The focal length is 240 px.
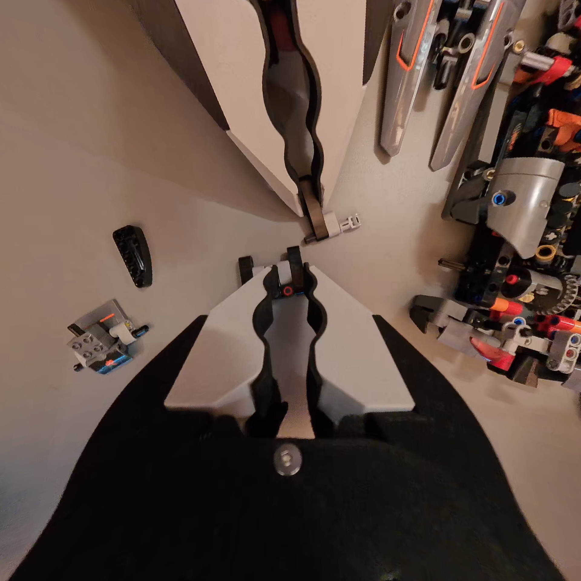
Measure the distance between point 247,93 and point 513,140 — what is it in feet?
0.521

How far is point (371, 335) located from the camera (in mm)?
85

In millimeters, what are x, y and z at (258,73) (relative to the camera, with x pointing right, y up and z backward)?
(-13, 85, -96)

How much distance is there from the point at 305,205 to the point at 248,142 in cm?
5.2

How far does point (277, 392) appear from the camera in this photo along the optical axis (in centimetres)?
17.3

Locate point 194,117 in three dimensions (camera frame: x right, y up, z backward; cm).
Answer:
(-6.2, 11.1, -15.6)

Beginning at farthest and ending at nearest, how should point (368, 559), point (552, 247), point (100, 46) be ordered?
point (100, 46), point (552, 247), point (368, 559)

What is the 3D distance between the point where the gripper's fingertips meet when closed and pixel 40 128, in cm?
18.4

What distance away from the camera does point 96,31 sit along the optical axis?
0.494 feet

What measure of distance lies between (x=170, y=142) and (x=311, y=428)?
217mm

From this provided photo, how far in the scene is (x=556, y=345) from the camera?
140mm

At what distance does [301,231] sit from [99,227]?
0.444 ft

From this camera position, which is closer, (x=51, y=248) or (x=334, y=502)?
(x=334, y=502)

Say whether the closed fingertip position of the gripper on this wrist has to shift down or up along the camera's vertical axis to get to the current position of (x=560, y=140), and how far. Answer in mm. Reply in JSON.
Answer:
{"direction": "up", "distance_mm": 67}

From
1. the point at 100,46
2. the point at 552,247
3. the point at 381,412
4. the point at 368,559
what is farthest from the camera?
the point at 100,46

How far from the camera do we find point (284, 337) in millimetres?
170

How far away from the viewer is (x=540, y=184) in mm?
114

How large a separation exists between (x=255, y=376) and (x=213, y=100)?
0.109 meters

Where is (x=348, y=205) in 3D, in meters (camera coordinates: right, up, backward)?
(0.038, 0.057, -0.162)

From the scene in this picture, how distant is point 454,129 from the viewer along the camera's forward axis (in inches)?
5.91

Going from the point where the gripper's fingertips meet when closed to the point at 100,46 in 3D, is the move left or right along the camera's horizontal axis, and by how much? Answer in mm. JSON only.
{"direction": "left", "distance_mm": 119}

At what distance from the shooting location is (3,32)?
151mm

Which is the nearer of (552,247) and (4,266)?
(552,247)

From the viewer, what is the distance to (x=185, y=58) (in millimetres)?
90

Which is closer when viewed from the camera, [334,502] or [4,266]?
[334,502]

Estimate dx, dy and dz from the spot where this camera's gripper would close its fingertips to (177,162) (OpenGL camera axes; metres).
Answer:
(-0.074, 0.069, -0.007)

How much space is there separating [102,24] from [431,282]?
0.265 metres
